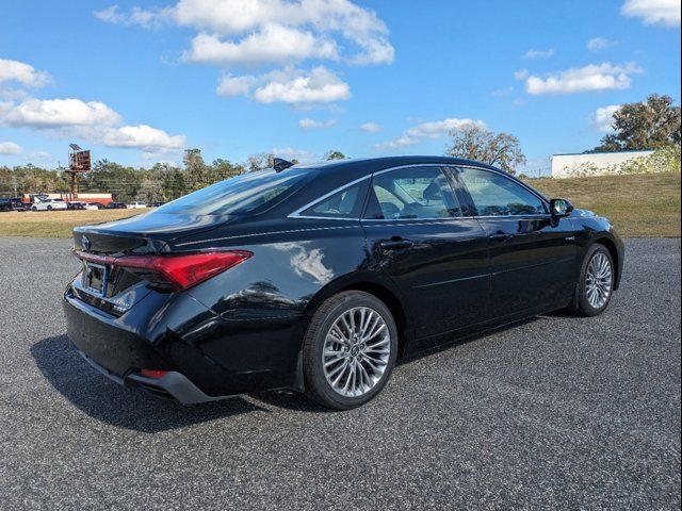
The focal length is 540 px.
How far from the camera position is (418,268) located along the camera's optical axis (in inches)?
137

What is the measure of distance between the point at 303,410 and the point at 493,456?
3.78ft

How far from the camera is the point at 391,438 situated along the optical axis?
2818mm

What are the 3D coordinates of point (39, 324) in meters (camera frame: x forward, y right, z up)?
(5.45, -3.04, -0.69)

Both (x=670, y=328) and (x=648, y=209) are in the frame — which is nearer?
(x=670, y=328)

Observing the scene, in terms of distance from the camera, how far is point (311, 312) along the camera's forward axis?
2998 mm

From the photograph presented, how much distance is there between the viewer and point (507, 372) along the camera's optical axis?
3707 mm

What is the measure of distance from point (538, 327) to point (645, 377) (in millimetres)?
1382

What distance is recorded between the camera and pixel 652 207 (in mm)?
18672

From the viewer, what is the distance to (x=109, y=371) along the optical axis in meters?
2.95

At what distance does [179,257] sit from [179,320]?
12.4 inches

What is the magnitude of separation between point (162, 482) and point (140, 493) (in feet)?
0.36

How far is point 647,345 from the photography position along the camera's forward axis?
162 inches

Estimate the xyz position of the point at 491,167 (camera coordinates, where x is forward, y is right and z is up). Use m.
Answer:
(4.50, 1.25, 0.73)

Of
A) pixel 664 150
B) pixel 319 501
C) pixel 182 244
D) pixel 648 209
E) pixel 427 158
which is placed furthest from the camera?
pixel 664 150

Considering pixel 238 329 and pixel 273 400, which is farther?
pixel 273 400

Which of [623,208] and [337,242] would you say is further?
[623,208]

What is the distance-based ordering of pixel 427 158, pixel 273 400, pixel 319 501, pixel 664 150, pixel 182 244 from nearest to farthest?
pixel 319 501 → pixel 182 244 → pixel 273 400 → pixel 427 158 → pixel 664 150

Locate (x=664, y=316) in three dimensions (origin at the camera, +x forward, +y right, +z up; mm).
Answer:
(5020, 3002, -569)

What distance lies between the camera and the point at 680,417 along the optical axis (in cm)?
282

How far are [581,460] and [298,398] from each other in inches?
65.0

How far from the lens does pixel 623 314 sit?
16.9ft

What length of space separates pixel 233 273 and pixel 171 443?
38.3 inches
